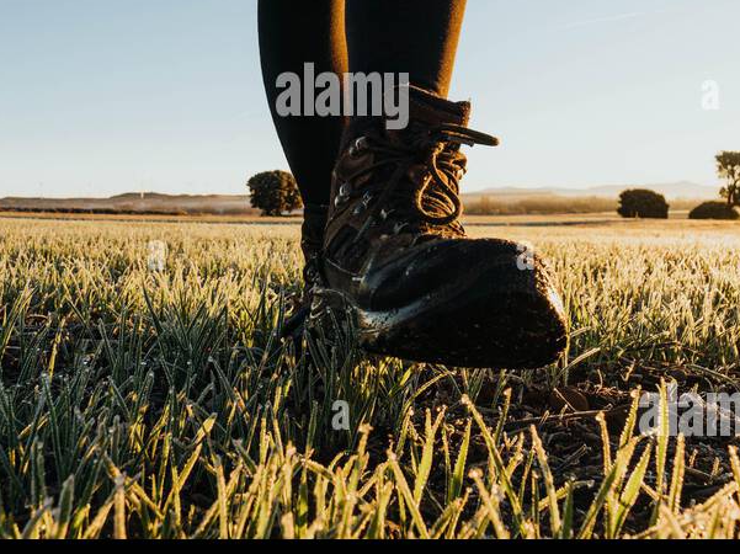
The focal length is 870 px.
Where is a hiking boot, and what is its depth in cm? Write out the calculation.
Position in the image: (431, 250)
Edges: (353, 120), (498, 366)
Span in pixels = sqrt((498 - 353)^2 + (366 - 120)^2) = 286 px
Physical span: about 17.0 cm
Distance from the camera = focal length * physical span / span in pixels = 870 * 17.0 / 286 = 51.7 cm
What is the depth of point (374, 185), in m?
0.570
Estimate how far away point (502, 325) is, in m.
0.464
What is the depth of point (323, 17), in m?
0.737
